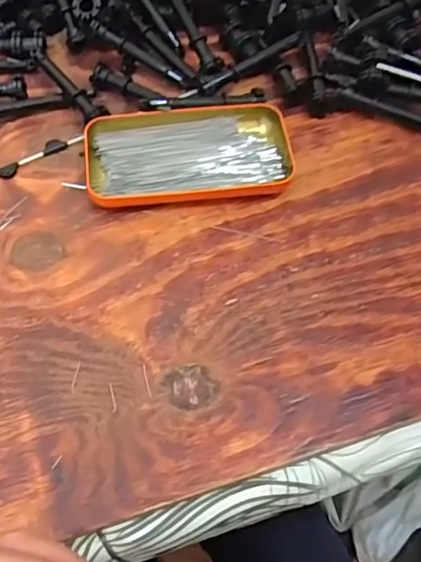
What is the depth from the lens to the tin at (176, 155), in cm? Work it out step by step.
Edge pixels: (84, 163), (291, 146)
Real span across the line of sight ≈ 14.8 cm
Span in pixels = √((291 − 84)² + (163 − 146)²) = 208 px
Focal length ≈ 570 px
Depth = focal length × real span / span in pixels = 570 × 14.8 / 208 = 40.6 cm
